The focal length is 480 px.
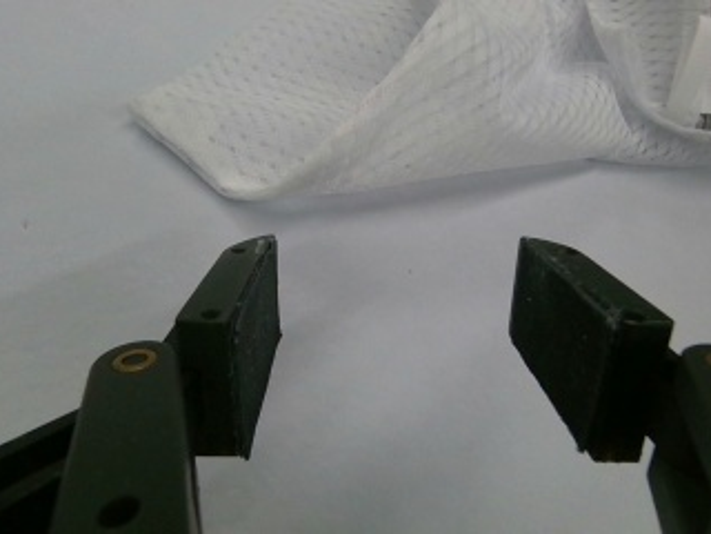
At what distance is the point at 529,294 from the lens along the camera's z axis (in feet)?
0.322

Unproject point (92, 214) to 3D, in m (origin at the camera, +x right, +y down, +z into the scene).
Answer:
(-0.078, -0.015, 0.140)

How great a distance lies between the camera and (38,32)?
15.8 cm

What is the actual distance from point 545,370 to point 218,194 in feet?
0.363

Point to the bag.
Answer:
(345, 123)

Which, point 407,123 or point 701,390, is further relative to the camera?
point 407,123

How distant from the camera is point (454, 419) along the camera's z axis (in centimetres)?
14.9

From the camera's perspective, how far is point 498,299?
6.77 inches

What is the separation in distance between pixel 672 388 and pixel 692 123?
0.222m

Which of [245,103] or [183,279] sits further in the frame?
[245,103]

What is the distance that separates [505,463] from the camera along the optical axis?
149 millimetres

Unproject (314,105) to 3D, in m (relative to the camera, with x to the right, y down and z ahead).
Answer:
(-0.015, -0.059, 0.177)

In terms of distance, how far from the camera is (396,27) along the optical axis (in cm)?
20.2

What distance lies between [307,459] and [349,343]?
0.036 meters

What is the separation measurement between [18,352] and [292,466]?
0.252 feet

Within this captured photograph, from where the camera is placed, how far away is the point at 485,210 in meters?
0.186

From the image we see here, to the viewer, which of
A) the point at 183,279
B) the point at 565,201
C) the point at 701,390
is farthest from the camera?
the point at 565,201

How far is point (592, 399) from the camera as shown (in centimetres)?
7.8
